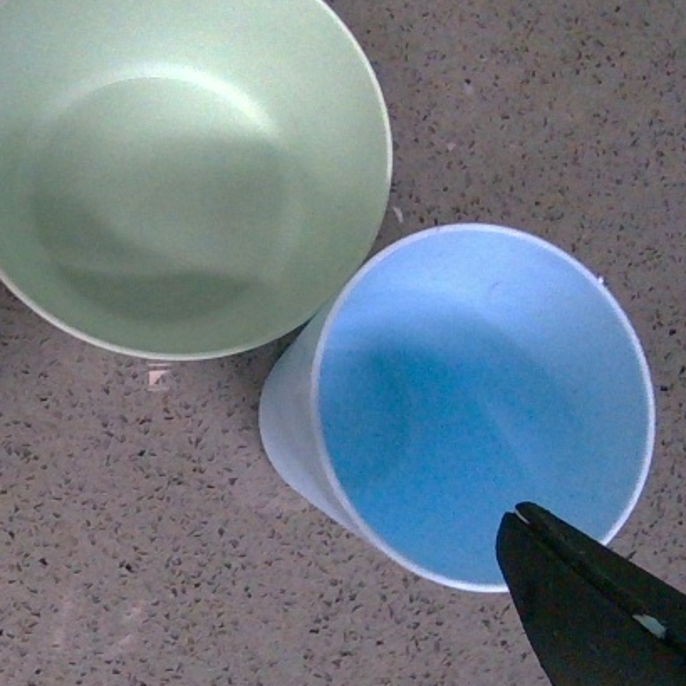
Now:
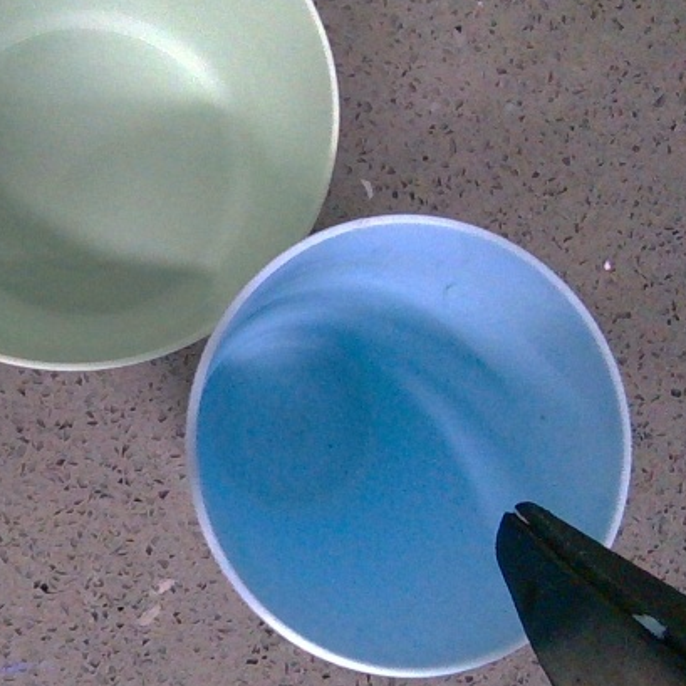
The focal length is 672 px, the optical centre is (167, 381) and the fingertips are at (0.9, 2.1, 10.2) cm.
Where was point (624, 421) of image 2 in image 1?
[649, 400]
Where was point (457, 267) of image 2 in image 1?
[502, 267]
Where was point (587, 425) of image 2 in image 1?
[616, 404]
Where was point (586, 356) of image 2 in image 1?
[615, 341]
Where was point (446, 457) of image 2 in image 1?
[485, 437]
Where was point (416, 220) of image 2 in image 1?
[471, 228]
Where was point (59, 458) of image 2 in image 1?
[140, 450]
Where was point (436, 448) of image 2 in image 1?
[475, 431]
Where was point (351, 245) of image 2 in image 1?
[416, 253]
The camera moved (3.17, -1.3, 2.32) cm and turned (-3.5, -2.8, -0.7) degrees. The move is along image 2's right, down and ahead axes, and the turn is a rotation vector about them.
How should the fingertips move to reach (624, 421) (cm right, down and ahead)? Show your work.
Match in image 1: (649, 400)
Lens distortion: small
Corrected for the turn = (649, 400) rotated by (3.5, 2.8, 0.7) degrees = (700, 365)
Disparity in x = 700 - 624 = 76 px
Pixels from centre = 700 - 167 = 533 px
Depth = (focal length * move right - pixels from centre * move ahead) / disparity = (672 * 3.17 - 533 * 2.32) / 76 = (2130.24 - 1236.56) / 76 = 893.68 / 76 = 11.8 cm
Right of the camera = (x - centre x) * depth / focal length = (624 - 167) * 11.8 / 672 = 8.0 cm
Down from the camera = (y - centre y) * depth / focal length = (421 - 381) * 11.8 / 672 = 0.7 cm
Offset = (right, down, depth) - fingertips = (8.0, 0.7, 11.8) - (0.9, 2.1, 10.2) = (7.1, -1.4, 1.6) cm
Between the fingers? no
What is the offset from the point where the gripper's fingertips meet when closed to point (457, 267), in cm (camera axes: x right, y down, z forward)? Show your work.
Match in image 1: (502, 267)
Lens distortion: small
Corrected for the turn = (502, 267) rotated by (3.5, 2.8, 0.7) degrees = (550, 225)
Disparity in x = 550 - 457 = 93 px
Pixels from centre = 550 - 167 = 383 px
Depth = (focal length * move right - pixels from centre * move ahead) / disparity = (672 * 3.17 - 383 * 2.32) / 93 = (2130.24 - 888.56) / 93 = 1241.68 / 93 = 13.4 cm
Right of the camera = (x - centre x) * depth / focal length = (457 - 167) * 13.4 / 672 = 5.8 cm
Down from the camera = (y - centre y) * depth / focal length = (267 - 381) * 13.4 / 672 = -2.3 cm
Offset = (right, down, depth) - fingertips = (5.8, -2.3, 13.4) - (0.9, 2.1, 10.2) = (4.9, -4.4, 3.2) cm
Between the fingers? no
